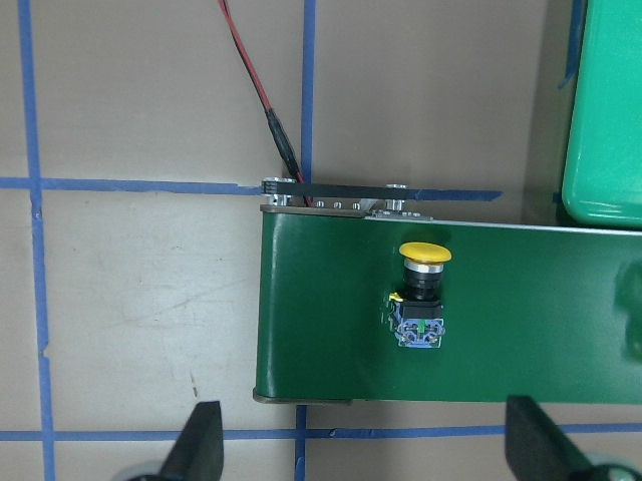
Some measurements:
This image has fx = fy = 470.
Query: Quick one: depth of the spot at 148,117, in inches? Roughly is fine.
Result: Maybe 16in.
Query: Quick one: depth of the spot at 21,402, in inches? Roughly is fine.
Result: Maybe 17in.
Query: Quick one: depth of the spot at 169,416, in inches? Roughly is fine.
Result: Maybe 18in.
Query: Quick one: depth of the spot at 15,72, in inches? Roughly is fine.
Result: Maybe 16in.
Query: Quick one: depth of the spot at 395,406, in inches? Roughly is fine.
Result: Maybe 18in.
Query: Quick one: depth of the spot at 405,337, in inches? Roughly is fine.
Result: Maybe 14in.
